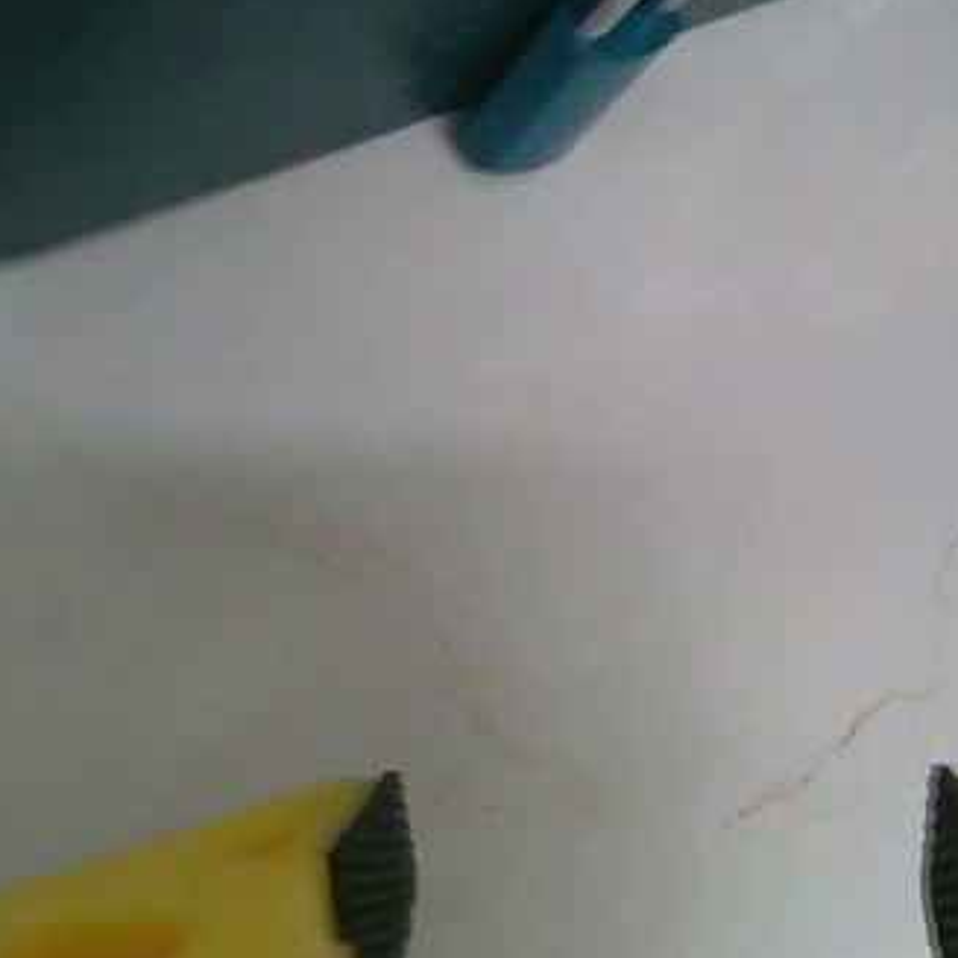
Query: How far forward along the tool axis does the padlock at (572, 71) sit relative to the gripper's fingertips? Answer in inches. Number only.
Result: 3.0
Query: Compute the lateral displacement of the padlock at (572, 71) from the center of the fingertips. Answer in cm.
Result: 1.1 left
